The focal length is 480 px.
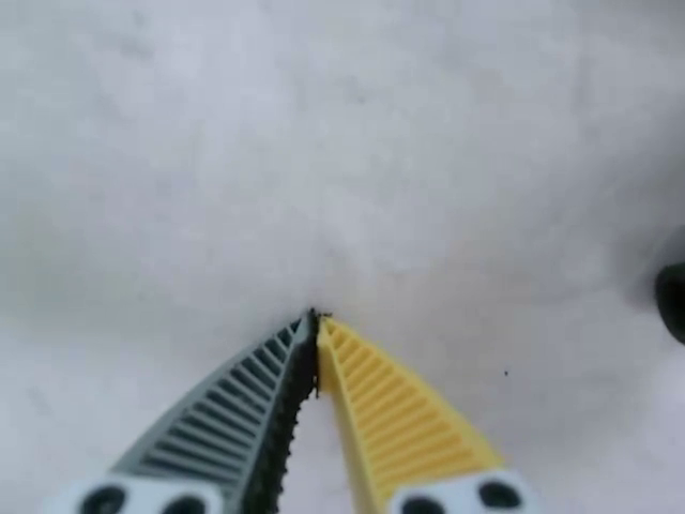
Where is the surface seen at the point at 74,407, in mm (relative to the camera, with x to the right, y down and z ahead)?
(-83, 46, 149)

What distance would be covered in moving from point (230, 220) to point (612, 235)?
3.80 inches

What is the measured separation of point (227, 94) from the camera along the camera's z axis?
4.61 inches

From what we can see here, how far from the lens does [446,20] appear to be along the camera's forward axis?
11.2 cm

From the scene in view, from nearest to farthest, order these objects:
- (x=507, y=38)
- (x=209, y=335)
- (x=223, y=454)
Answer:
(x=223, y=454) < (x=507, y=38) < (x=209, y=335)

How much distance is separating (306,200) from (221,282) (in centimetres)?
3.2

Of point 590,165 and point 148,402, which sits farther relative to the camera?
point 148,402

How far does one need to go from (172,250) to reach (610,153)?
11.2cm

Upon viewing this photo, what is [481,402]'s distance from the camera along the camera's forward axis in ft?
0.441

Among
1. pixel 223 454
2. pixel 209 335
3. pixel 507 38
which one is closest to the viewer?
pixel 223 454

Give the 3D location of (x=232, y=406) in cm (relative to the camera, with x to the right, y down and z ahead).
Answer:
(-2.3, 3.1, 10.2)

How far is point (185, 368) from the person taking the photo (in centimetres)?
14.0

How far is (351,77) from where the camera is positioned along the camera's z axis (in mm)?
114

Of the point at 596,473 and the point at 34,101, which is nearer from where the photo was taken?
the point at 34,101

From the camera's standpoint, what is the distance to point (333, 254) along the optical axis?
126 mm

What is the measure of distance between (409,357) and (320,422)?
3.5 cm

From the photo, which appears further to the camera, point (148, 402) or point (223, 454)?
point (148, 402)

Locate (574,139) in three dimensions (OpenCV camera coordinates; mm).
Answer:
(56, -29, 117)

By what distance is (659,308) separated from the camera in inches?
4.80

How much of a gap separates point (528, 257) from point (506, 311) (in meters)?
0.016

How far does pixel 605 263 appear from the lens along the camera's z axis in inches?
4.87

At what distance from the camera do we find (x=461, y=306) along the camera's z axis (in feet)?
0.424
